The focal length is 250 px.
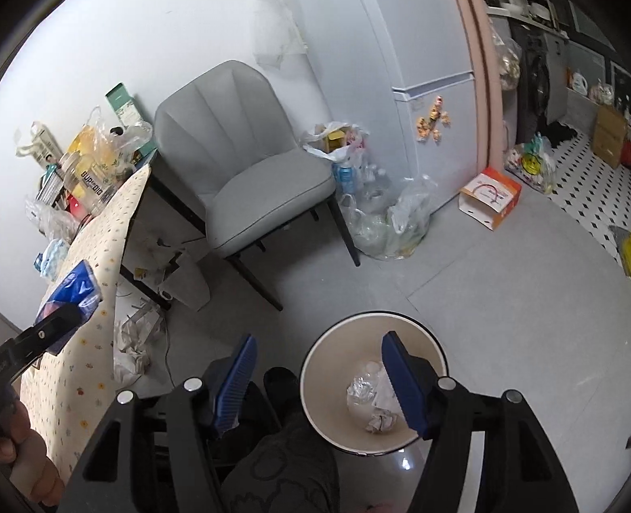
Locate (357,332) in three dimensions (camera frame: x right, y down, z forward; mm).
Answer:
(78, 140, 441)

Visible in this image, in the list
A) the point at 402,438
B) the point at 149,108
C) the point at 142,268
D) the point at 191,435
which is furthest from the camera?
the point at 142,268

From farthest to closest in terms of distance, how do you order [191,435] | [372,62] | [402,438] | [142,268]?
[142,268], [372,62], [402,438], [191,435]

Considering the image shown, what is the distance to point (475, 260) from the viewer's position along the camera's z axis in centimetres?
81.8

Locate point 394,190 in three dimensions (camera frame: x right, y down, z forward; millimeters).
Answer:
(338, -287, 1008)

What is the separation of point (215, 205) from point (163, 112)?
0.468 m

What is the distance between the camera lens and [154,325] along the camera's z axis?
3.917 feet

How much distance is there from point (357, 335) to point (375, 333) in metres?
0.035

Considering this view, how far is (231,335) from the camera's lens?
1.016 m

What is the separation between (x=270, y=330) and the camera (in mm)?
961

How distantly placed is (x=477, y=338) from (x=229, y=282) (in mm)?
1138

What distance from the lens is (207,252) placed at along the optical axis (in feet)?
4.305

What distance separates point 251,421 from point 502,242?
1.131 metres

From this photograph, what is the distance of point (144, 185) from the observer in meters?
0.442

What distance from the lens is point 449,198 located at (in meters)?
0.979

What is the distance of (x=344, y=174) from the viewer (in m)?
0.867

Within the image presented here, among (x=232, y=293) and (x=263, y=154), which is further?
(x=232, y=293)

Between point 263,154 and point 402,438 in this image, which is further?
point 263,154

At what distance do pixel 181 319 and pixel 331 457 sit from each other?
1170mm

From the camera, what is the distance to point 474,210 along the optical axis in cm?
91.4

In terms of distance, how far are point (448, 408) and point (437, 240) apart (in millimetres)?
996

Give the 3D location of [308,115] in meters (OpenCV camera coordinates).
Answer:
(-0.033, -0.682, 1.061)

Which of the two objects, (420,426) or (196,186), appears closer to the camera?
(420,426)
